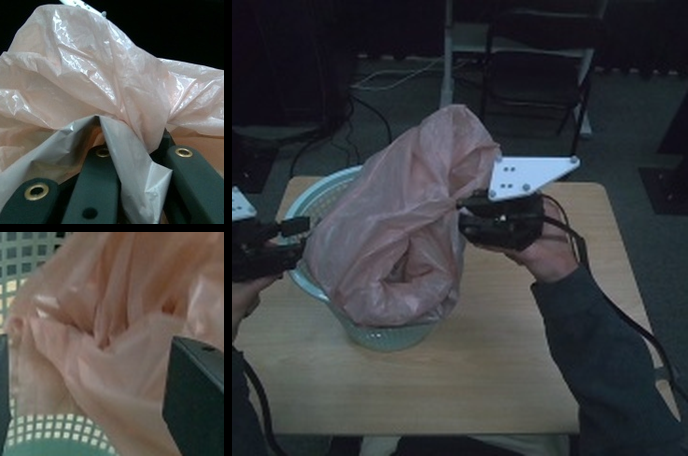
Of the spot at pixel (186,420) and the spot at pixel (95,436), which has the smaller depth?
the spot at pixel (186,420)
does the spot at pixel (208,407) sit further than 15 centimeters away from the lens
no
Which has the larger distance to the camera, the spot at pixel (2,236) or the spot at pixel (215,440)?
the spot at pixel (2,236)
is the camera less than 50 centimeters away from the spot at pixel (73,444)
yes
So is the spot at pixel (184,378) further from the camera than 15 centimeters, would you say?
no
What distance separates the spot at pixel (95,436) from the spot at pixel (208,407)?
28.4 centimeters
Work out how far the spot at pixel (2,236) is from the spot at pixel (186,420).
20.3 centimeters
